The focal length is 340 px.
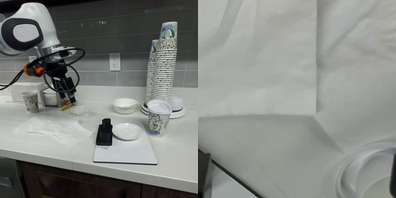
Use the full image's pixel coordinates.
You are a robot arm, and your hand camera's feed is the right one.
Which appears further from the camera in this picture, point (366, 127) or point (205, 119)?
point (366, 127)

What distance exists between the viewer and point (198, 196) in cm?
11.8

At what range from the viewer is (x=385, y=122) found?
333 millimetres

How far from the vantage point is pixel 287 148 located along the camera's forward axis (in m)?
0.34

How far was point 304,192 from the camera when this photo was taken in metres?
0.37

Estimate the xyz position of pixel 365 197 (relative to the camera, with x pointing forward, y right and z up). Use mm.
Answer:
(326, 62, -92)

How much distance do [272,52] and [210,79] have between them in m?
0.06

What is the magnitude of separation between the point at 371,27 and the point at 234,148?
6.53 inches

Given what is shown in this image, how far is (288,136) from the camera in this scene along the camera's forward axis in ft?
1.08

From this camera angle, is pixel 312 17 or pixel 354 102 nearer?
pixel 312 17

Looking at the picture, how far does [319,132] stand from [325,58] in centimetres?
7.5

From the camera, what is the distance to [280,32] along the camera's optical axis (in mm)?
278

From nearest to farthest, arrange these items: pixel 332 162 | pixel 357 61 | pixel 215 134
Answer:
pixel 357 61 < pixel 215 134 < pixel 332 162

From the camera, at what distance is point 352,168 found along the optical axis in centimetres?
34.6

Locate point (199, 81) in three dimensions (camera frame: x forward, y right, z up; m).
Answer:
(0.291, -0.086, 0.016)

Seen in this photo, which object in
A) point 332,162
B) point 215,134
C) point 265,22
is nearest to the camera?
point 265,22

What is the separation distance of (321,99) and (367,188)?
0.09m

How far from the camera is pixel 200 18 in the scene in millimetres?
266

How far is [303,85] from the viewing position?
0.992ft

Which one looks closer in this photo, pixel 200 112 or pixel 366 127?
pixel 200 112

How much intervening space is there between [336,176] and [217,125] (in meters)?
0.14

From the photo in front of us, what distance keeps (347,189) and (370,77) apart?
123 millimetres

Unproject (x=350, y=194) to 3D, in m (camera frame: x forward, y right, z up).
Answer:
(0.363, 0.056, -0.100)
